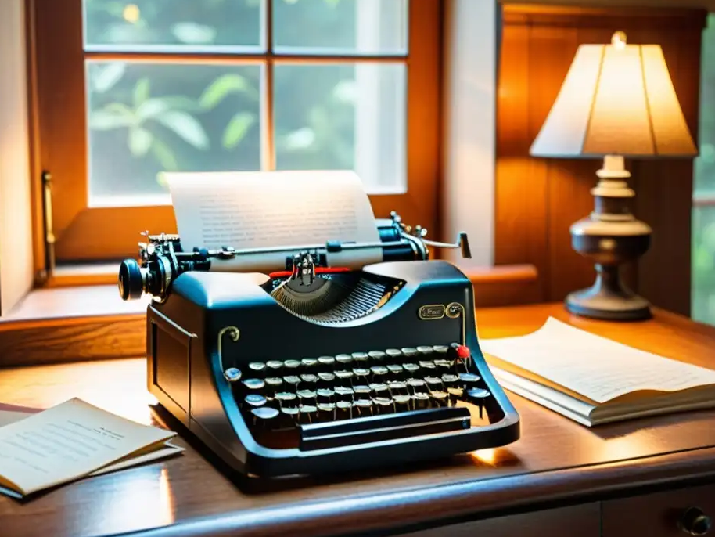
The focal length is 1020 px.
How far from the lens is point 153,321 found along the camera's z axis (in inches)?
56.3

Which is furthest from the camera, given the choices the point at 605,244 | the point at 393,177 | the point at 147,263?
the point at 393,177

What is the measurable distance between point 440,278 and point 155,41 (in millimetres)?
967

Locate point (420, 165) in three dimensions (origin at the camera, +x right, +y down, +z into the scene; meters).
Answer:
(0.14, -0.23, 2.23)

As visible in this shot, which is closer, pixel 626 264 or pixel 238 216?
pixel 238 216

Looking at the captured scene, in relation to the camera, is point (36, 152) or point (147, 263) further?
point (36, 152)

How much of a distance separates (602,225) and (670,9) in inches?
20.8

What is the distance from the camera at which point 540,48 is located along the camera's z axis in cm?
203

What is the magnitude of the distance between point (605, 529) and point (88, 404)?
0.67 meters

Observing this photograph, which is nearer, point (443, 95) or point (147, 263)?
point (147, 263)

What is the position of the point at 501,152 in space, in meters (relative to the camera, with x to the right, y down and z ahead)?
(0.29, -0.23, 2.03)

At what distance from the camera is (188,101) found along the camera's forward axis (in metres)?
2.10

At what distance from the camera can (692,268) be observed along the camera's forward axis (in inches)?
90.0

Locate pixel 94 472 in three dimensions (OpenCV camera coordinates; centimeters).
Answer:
(-29, 23, 113)

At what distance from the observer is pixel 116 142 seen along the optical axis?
6.77ft

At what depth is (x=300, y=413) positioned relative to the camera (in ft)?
4.11

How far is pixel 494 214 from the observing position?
2050 millimetres

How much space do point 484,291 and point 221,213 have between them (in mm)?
723

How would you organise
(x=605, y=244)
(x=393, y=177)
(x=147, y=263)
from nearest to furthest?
1. (x=147, y=263)
2. (x=605, y=244)
3. (x=393, y=177)

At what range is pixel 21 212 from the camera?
1.85 metres

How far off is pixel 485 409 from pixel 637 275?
0.93m

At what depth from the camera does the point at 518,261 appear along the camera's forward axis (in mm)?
2081

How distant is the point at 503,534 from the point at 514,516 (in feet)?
0.08
